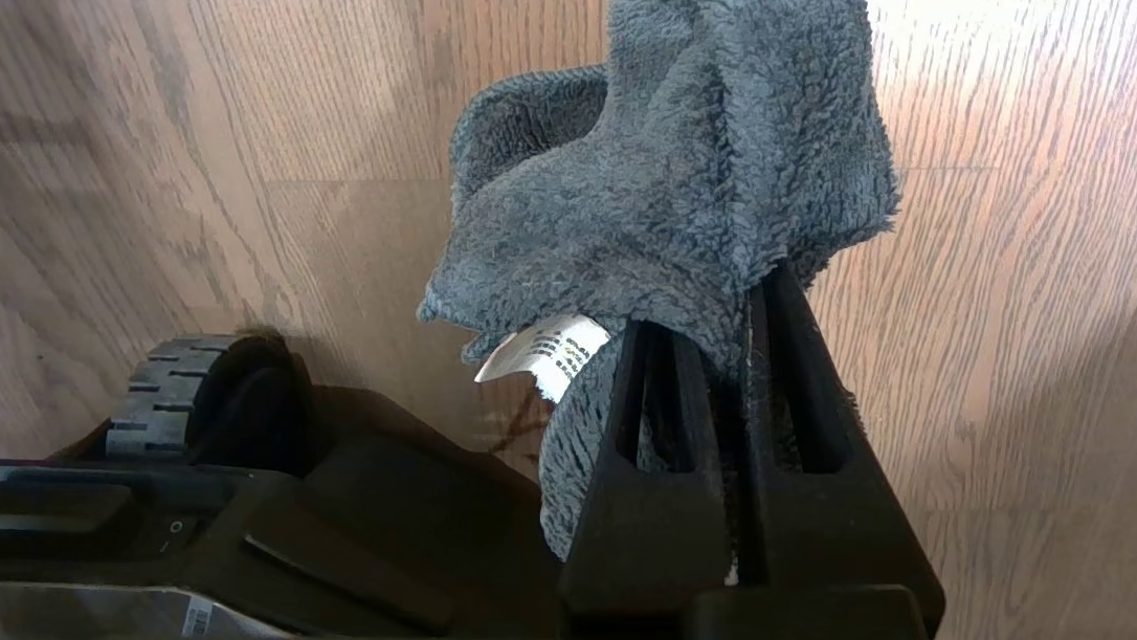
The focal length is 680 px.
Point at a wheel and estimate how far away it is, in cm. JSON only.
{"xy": [220, 387], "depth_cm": 44.8}
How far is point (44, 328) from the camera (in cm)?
52.9
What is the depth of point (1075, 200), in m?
0.46
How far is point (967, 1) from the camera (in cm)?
40.5
